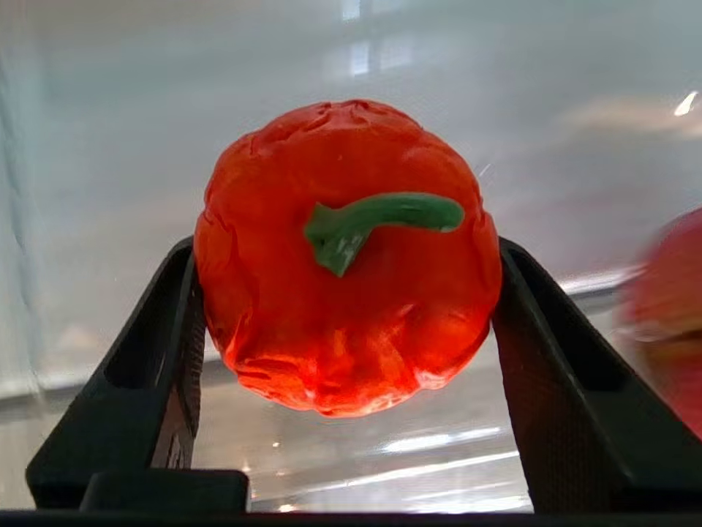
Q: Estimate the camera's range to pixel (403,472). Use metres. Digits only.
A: 0.217
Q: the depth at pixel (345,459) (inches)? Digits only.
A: 8.5
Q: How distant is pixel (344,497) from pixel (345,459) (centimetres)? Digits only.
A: 1.7
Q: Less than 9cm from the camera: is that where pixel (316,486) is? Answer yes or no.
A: No.
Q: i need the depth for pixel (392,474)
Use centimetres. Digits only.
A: 21.7
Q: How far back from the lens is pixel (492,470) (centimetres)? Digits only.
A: 21.7
